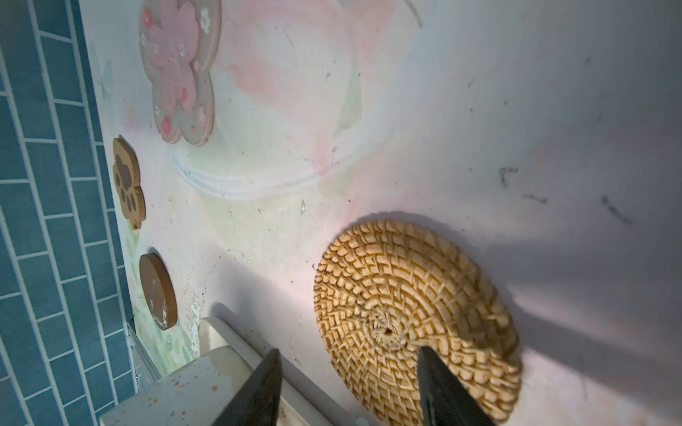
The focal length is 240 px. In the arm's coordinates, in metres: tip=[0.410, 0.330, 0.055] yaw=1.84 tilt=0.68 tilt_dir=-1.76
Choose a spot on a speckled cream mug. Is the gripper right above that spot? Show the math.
Speckled cream mug: pixel (177, 398)
Spot straight below the gripper: (387, 314)
Gap right in the image ≈ -0.132 m
Gap up in the image ≈ -0.079 m
Image right, in the arm's axes = (cos(yaw), sin(yaw)) = (cos(1.84), sin(1.84)) = (-0.266, 0.964)
Image up, in the arm's axes = (-sin(yaw), cos(yaw)) = (-0.964, -0.266)
Move = gap right × image right + gap up × image up = -0.132 × (-0.266, 0.964) + (-0.079) × (-0.964, -0.266) = (0.111, -0.106) m
New position = tip + move = (0.410, 0.330) + (0.111, -0.106) = (0.521, 0.224) m
Length of the move = √(0.111² + (-0.106)²) = 0.153 m
Lined up (within 0.02 m)? 0.153 ≥ 0.02, so no
